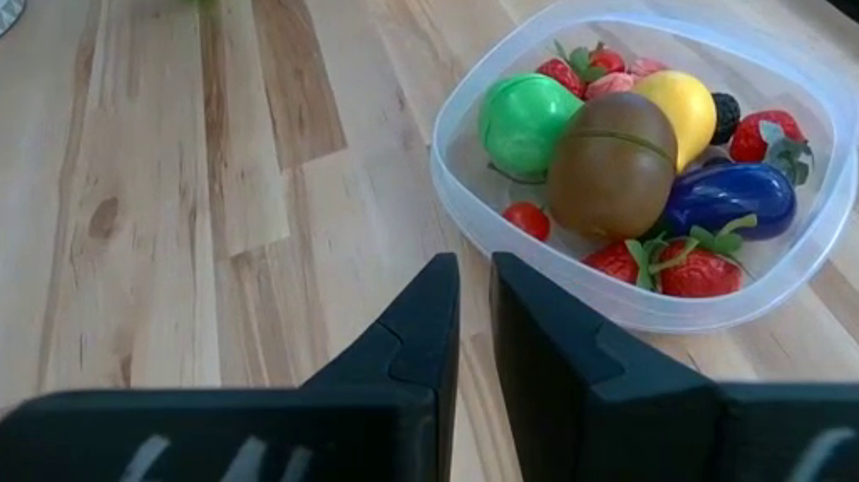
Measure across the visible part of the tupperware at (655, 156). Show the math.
Actual size ≈ 18.4 cm
Edge pixels: (478, 64), (829, 248)
Size in pixels = √((829 - 478)² + (248 - 64)²) = 396 px
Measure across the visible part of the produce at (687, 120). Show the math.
Actual size ≈ 4.2 cm
Edge pixels: (661, 72), (703, 149)
Size in pixels = √((703 - 661)² + (149 - 72)²) = 88 px
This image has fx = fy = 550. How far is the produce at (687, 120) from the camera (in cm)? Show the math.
Distance = focal length · actual size / size in pixels = 550 · 4.2 / 88 = 26.2 cm
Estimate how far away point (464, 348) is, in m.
0.249
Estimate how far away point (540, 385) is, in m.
0.074
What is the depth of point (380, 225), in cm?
29.7
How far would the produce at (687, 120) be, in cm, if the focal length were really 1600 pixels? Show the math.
Distance = focal length · actual size / size in pixels = 1600 · 4.2 / 88 = 76.4 cm
